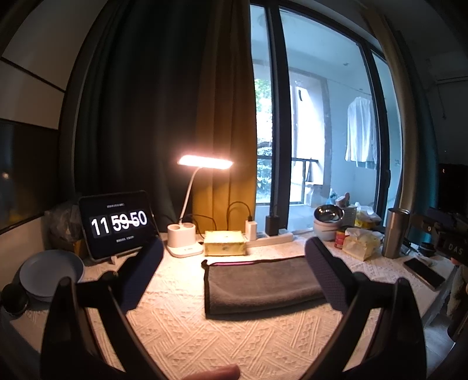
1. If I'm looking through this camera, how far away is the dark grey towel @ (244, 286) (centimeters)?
34.4 centimeters.
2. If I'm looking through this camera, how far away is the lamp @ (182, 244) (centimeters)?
51.9 centimeters.
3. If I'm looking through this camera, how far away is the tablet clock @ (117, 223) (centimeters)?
43.9 centimeters.
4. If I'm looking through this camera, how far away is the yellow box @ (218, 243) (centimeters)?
49.7 centimeters.
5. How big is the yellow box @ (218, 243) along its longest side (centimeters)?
12.0 centimeters.
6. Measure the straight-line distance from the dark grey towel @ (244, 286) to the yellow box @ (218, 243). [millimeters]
175 millimeters.
